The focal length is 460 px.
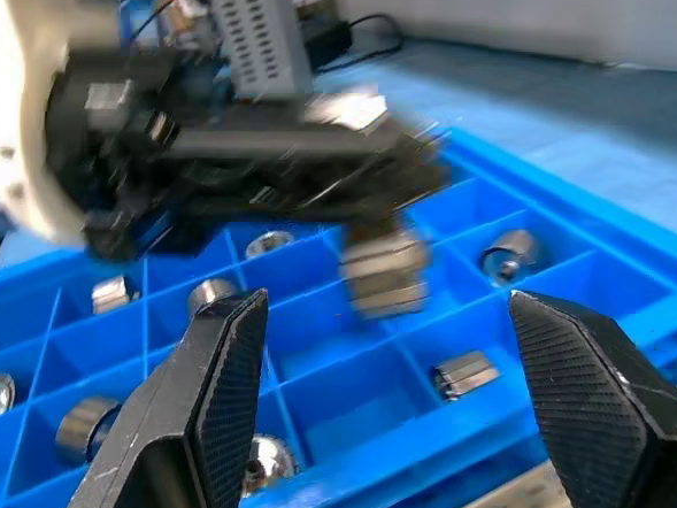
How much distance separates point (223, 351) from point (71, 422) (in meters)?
0.152

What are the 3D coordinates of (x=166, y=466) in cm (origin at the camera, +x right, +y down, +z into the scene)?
(-2.3, 2.9, 6.0)

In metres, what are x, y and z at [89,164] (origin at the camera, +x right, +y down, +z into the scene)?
(-0.061, -0.022, 0.110)

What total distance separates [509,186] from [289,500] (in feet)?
0.723

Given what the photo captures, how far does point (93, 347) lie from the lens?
0.812 ft

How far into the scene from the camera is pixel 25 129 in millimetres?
106

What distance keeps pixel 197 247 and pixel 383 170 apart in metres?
0.063

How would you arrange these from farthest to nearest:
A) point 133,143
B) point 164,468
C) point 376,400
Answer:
point 376,400
point 133,143
point 164,468

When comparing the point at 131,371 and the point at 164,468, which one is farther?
the point at 131,371

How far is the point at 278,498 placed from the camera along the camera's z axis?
131mm

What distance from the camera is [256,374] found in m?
0.090

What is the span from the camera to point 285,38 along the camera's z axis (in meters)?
0.557

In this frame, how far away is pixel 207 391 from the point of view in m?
0.067

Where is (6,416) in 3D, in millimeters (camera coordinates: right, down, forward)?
(-151, 74, 200)

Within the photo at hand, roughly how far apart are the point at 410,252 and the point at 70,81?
0.094 meters

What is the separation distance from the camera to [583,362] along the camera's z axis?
0.075 m

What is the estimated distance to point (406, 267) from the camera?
11.1 centimetres

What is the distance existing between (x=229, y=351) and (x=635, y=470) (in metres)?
0.062

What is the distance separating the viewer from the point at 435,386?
0.200 m

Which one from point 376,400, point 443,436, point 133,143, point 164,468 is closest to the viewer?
point 164,468

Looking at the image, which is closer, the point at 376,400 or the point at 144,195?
the point at 144,195

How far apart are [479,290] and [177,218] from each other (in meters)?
0.162
